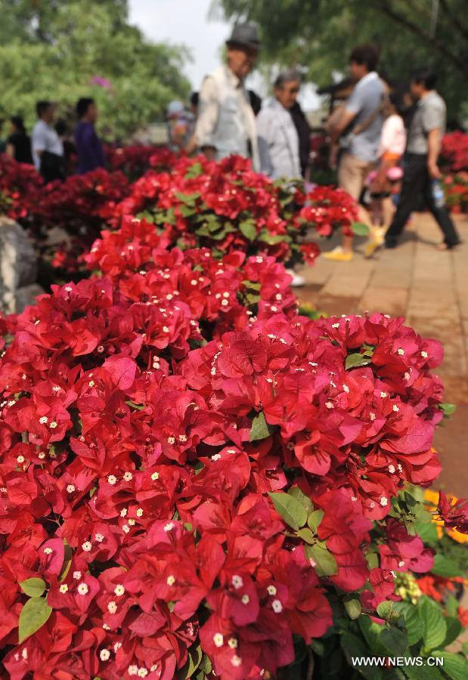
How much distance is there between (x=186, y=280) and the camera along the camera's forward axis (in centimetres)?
176

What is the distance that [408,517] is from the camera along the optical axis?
123 cm

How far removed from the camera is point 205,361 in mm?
1286

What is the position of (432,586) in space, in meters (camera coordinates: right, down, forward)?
(0.85, 1.06, 2.12)

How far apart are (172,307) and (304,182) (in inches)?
74.5

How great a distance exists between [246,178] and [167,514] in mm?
2182

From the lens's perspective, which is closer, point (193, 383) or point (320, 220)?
point (193, 383)

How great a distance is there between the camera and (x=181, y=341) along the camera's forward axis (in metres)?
1.45

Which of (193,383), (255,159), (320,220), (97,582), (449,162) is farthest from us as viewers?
(449,162)

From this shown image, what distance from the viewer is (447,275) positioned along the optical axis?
554 centimetres

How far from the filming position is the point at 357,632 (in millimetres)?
1569

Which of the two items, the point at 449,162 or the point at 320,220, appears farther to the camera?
the point at 449,162

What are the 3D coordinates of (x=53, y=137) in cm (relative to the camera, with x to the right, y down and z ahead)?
(-270, -302, 739)

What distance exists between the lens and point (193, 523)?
3.04 ft

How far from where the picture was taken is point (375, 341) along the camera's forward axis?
4.20ft

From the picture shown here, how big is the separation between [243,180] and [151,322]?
159 centimetres

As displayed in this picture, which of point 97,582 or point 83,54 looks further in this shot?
point 83,54

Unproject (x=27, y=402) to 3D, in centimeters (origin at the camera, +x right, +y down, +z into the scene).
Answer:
(-51, 15, 121)

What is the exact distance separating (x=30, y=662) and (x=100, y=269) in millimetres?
1524

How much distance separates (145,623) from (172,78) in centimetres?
4948

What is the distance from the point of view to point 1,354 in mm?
1594

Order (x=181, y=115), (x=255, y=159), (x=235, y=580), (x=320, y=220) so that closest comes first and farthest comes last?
(x=235, y=580)
(x=320, y=220)
(x=255, y=159)
(x=181, y=115)

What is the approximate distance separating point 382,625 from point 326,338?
0.78m
